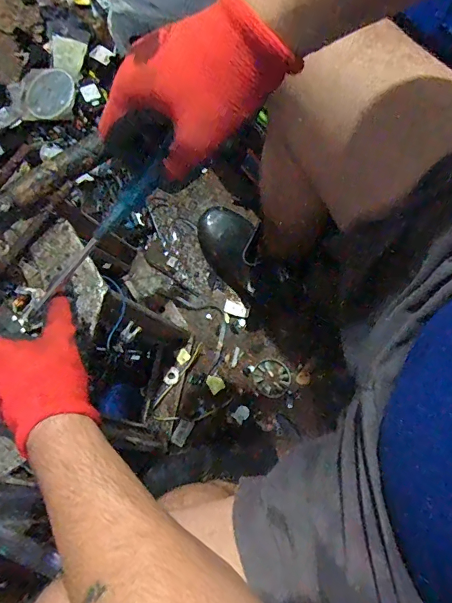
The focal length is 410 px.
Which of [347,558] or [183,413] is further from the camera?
[183,413]

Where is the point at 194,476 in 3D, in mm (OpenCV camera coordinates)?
(-54, 299, 708)

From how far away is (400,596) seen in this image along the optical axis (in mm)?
285

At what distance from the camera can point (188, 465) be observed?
713mm

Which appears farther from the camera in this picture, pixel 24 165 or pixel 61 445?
pixel 24 165

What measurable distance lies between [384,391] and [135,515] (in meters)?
0.216

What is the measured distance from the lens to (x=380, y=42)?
34.5cm

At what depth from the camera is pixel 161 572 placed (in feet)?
0.734

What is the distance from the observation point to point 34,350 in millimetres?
339

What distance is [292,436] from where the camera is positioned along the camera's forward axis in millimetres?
752

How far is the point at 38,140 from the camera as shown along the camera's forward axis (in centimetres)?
87.8

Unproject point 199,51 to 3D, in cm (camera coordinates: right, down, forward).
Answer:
(-1.5, -14.4, 23.8)

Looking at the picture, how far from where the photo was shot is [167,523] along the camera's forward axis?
10.22 inches

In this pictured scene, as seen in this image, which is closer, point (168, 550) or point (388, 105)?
point (168, 550)

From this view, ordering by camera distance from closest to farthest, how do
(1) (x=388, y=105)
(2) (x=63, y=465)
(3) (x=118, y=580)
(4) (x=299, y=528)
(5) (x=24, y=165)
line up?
(3) (x=118, y=580) < (2) (x=63, y=465) < (4) (x=299, y=528) < (1) (x=388, y=105) < (5) (x=24, y=165)

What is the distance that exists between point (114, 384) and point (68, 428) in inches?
16.40

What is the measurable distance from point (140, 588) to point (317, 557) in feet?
0.463

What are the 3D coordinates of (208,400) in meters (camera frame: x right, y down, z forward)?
(-0.032, 0.180, 0.757)

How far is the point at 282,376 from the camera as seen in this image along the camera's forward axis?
775 millimetres

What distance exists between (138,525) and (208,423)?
1.664 ft

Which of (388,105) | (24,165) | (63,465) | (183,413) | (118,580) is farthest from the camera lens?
(24,165)

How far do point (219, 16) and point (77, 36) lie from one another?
2.695 ft

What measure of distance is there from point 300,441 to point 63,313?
534mm
